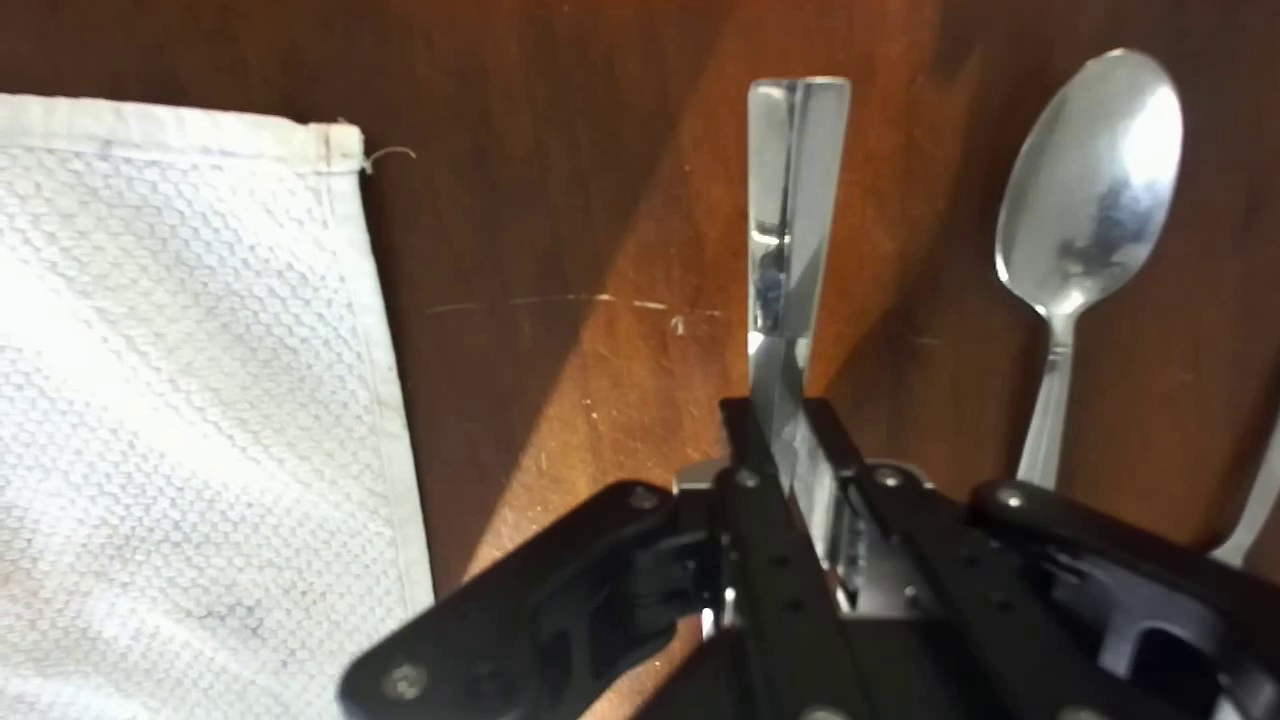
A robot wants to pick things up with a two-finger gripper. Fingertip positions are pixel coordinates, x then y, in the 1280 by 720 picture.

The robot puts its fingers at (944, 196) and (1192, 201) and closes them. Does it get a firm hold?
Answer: Yes

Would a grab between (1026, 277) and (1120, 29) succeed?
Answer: No

